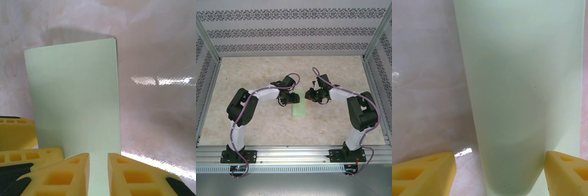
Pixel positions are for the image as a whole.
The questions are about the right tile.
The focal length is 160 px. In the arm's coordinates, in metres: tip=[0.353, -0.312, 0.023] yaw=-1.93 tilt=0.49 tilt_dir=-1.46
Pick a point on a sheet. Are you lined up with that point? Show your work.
Sheet: at (521, 81)
Going straight down, the gripper lands at: (497, 155)
Gap right in the picture: about 0.014 m
Gap up in the picture: about 0.044 m
Picture right, in the arm's axes = (cos(yaw), sin(yaw)) = (cos(-1.93), sin(-1.93)) = (-0.352, -0.936)
Picture up, in the arm's axes = (-sin(yaw), cos(yaw)) = (0.936, -0.352)
Move = gap right * picture right + gap up * picture up = 0.014 * (-0.352, -0.936) + 0.044 * (0.936, -0.352) = (0.036, -0.029) m
Goal = tip + move = (0.353, -0.312) + (0.036, -0.029) = (0.389, -0.341) m
Distance to move = sqrt(0.036^2 + (-0.029)^2) = 0.046 m
Lined up (within 0.02 m)? 0.046 >= 0.02, so no
